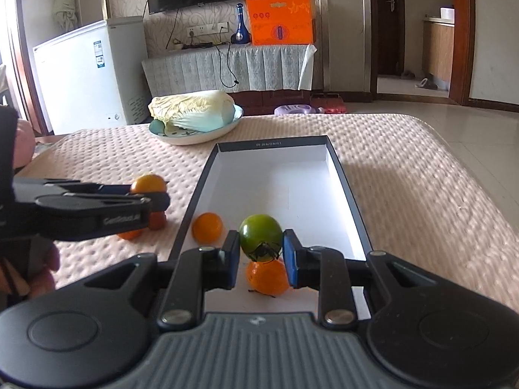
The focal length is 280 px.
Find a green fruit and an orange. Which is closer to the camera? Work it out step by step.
Green fruit: at (259, 231), depth ≈ 14.0 cm
Orange: at (207, 226), depth ≈ 28.5 cm
Depths: 14.0 < 28.5
Closer: green fruit
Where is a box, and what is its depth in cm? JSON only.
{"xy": [280, 16], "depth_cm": 155.8}
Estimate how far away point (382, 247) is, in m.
0.27
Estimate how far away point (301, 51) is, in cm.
164.3
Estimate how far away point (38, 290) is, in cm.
13.9
